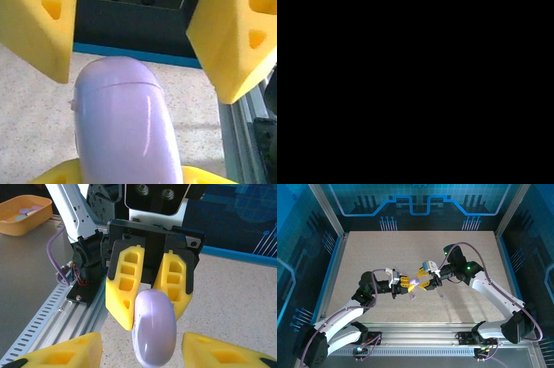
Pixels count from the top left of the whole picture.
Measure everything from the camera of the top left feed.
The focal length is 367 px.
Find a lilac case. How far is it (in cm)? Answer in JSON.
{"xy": [128, 167], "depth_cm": 6.5}
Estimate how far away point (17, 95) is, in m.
0.593
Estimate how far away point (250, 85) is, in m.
0.105
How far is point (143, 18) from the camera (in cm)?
76.1
